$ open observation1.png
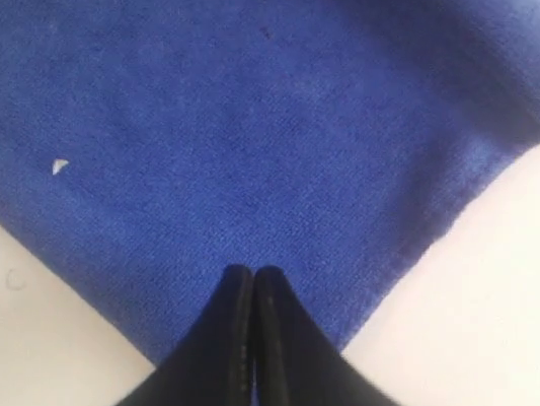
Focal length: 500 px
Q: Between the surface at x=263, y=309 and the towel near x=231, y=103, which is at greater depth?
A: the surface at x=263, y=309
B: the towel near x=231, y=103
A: B
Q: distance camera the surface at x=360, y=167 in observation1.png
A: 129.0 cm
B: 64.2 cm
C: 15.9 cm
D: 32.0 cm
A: C
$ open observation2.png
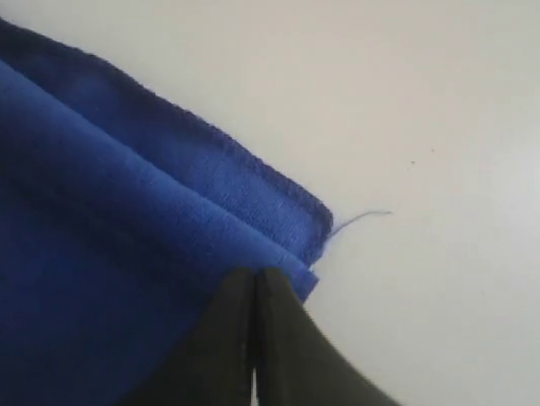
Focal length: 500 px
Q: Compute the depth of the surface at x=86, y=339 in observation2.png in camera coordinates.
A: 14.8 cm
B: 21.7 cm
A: A
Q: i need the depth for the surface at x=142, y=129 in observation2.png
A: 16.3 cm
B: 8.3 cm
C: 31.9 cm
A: A
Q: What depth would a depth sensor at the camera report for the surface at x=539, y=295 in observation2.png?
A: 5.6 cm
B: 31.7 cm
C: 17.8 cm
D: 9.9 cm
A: C
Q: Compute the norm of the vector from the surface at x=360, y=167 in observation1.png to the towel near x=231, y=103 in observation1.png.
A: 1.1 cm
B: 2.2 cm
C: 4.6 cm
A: C
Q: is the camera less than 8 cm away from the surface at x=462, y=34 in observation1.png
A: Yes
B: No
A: B
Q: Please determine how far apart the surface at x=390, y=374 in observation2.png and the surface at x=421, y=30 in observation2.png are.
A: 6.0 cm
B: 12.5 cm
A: B
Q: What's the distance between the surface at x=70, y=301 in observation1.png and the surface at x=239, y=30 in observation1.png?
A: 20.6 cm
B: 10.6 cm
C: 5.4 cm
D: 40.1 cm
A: B
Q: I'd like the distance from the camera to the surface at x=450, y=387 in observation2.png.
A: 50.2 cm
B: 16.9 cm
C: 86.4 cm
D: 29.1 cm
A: B
